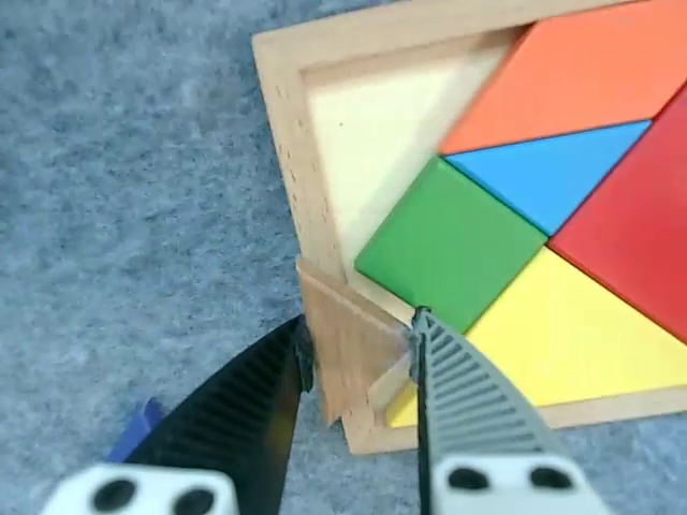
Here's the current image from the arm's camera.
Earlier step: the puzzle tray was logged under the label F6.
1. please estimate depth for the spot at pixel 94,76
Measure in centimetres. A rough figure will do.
12
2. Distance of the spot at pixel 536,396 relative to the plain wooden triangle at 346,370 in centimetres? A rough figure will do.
6
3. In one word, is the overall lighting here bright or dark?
Bright
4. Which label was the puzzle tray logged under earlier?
Label F6
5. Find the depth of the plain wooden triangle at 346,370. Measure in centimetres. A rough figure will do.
12
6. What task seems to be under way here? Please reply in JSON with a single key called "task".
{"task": "placing a piece into a shape puzzle"}
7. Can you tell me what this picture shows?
A robot gripper holds a plain wooden piece over the corner of a wooden tray of colorful geometric puzzle pieces on a mottled grey-blue surface.
